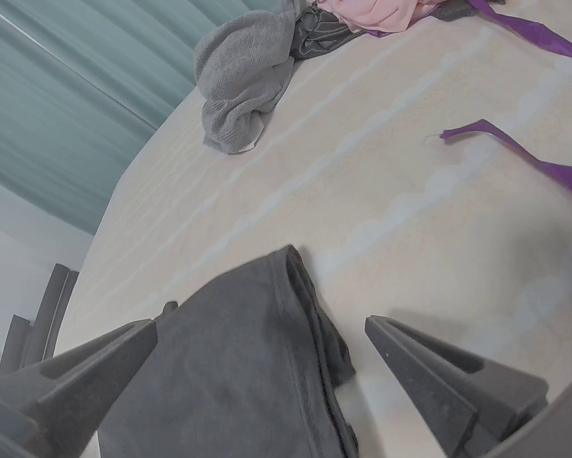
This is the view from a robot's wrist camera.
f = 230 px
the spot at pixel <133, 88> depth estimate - 110.6 centimetres
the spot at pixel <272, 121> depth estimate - 26.8 centimetres
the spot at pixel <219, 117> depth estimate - 24.1 centimetres
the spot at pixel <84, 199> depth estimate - 165.9 centimetres
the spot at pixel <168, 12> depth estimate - 83.0 centimetres
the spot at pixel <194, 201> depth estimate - 30.0 centimetres
